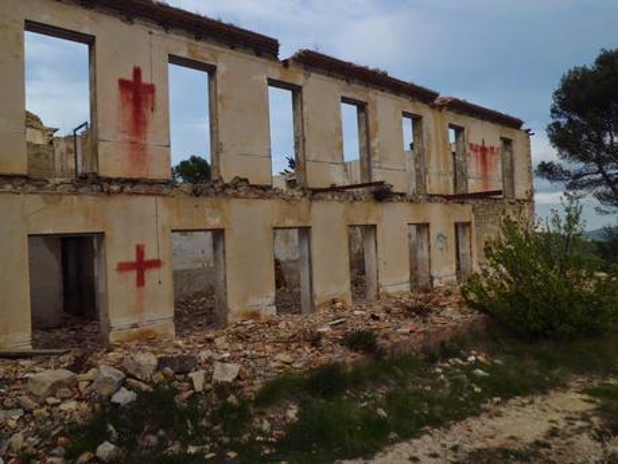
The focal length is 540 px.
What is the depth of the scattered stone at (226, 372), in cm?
696.1
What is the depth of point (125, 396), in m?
6.211
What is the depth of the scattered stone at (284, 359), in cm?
774.2
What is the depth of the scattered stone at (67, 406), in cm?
608.2
